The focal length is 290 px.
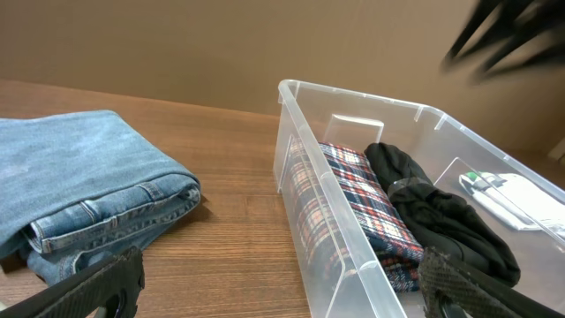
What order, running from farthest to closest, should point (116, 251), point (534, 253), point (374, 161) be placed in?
point (374, 161), point (534, 253), point (116, 251)

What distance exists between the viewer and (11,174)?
10.64 inches

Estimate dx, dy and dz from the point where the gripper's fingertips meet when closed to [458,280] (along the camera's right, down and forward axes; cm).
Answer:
(4.6, -0.2, -2.1)

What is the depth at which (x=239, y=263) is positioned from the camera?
0.293 m

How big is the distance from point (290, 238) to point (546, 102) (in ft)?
2.611

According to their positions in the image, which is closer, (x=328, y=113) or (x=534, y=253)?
(x=534, y=253)

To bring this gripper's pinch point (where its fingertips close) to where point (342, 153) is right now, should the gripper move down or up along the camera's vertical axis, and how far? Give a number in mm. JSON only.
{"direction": "up", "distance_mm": 43}

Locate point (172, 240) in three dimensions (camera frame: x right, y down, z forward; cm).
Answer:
(-11.6, 8.4, 29.8)

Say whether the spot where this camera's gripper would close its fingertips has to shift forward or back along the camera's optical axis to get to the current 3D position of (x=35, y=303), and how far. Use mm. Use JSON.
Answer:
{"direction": "back", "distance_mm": 36}

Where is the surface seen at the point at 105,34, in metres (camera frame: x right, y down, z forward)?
(-0.310, -0.216, 0.492)

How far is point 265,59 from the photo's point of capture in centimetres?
56.0

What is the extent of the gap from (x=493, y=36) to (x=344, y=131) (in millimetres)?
226

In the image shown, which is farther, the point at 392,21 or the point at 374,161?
the point at 392,21

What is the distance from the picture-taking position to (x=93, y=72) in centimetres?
52.3

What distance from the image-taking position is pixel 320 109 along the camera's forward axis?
43.0cm

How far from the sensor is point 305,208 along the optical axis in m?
0.282

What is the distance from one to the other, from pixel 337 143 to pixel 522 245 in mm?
262

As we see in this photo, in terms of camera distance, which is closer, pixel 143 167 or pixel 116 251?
pixel 116 251

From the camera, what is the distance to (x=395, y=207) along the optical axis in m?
0.349

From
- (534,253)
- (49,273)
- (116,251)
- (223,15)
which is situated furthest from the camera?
(223,15)

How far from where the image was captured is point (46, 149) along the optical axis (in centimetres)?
30.7

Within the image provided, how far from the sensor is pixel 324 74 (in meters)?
0.594

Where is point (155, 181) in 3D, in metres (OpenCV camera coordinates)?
(-0.131, 0.022, 0.293)

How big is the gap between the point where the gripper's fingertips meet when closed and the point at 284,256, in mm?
231

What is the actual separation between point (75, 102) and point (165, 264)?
1.248ft

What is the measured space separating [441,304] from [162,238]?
10.92 inches

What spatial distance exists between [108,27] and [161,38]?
0.086m
